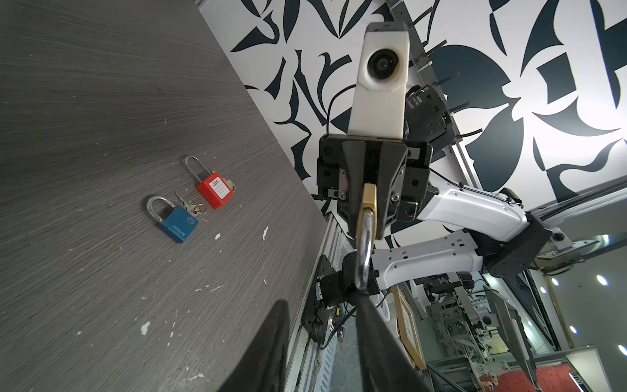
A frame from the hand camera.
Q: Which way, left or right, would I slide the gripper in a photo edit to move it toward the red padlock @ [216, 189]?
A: Left.
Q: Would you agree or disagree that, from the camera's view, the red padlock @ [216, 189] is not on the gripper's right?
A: Agree.
